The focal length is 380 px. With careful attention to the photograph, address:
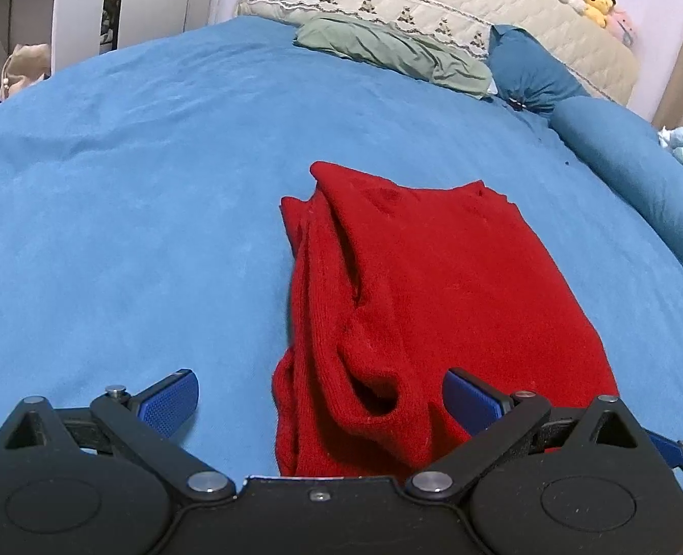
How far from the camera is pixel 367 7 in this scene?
3.927 feet

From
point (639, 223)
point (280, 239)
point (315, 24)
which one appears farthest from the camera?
point (315, 24)

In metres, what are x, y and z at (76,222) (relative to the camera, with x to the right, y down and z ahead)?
(-0.174, -0.037, 0.204)

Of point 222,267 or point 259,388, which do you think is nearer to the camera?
point 259,388

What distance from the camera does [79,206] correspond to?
0.217 meters

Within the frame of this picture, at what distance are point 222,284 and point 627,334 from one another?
0.372 metres

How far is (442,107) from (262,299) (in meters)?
0.731

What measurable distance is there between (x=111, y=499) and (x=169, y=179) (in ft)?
0.886

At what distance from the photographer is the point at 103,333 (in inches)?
6.15

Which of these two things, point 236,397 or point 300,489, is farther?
point 236,397

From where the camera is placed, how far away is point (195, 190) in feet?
0.879

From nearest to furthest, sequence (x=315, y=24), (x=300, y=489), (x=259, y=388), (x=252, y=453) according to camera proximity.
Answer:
(x=300, y=489) → (x=252, y=453) → (x=259, y=388) → (x=315, y=24)

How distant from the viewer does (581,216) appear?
51.0 centimetres

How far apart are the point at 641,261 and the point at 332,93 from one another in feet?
1.917

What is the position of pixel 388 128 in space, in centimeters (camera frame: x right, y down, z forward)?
(7.1, -21.8, 52.2)

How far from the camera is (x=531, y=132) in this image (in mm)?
915

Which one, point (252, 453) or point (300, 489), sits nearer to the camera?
point (300, 489)

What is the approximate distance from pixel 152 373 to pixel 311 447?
0.078 metres

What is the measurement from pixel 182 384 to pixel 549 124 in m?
1.364

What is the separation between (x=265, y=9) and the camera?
1.197 m

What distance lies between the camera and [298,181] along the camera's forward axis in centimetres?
32.1

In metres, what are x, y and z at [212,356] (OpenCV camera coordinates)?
(-0.061, 0.037, 0.169)

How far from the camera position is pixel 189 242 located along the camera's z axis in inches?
8.83
